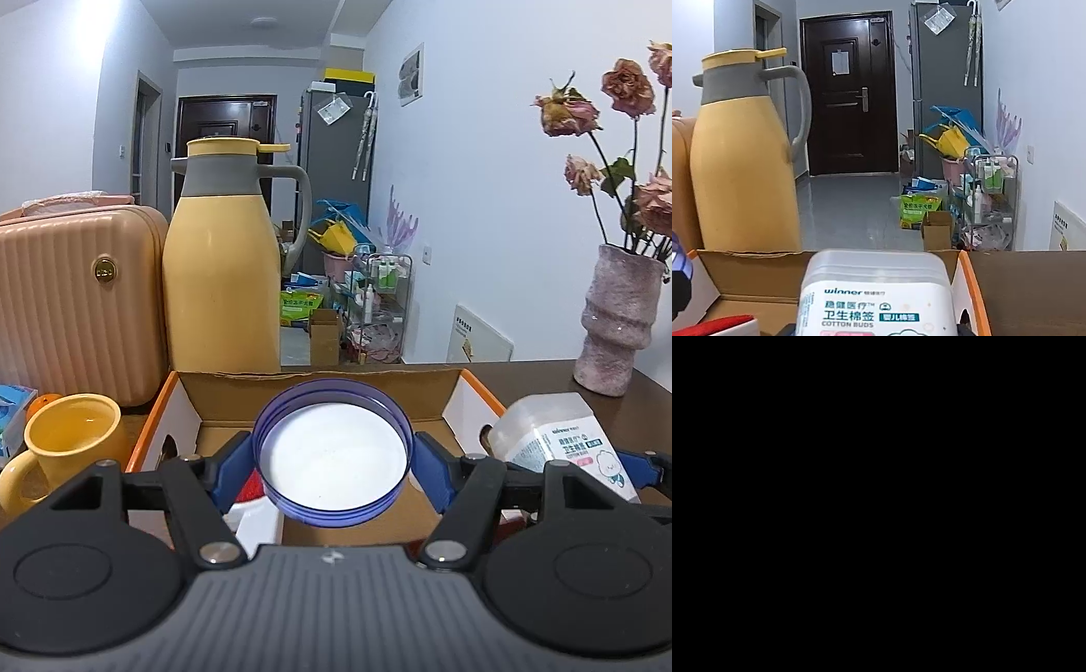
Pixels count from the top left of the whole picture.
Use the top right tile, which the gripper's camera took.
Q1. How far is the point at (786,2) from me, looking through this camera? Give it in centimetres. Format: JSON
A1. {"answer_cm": 408.9}

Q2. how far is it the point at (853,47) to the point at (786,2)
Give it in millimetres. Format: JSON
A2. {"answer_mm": 1007}

